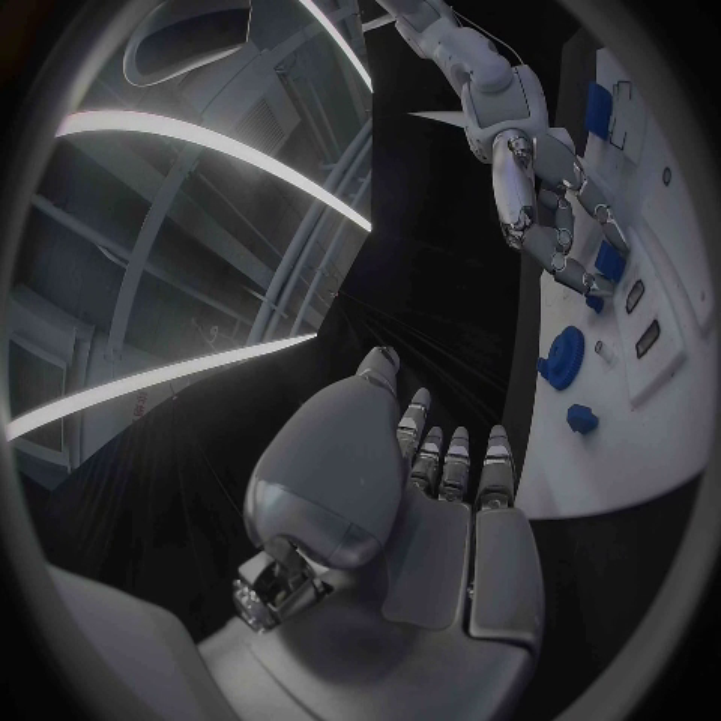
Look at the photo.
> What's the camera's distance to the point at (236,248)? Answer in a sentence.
The point at (236,248) is at a depth of 188.1 cm.
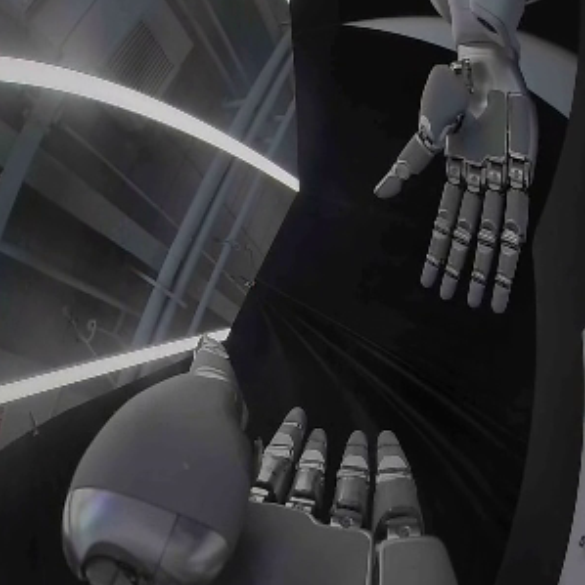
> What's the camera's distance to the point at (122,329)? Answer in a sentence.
The point at (122,329) is at a depth of 218.8 cm.
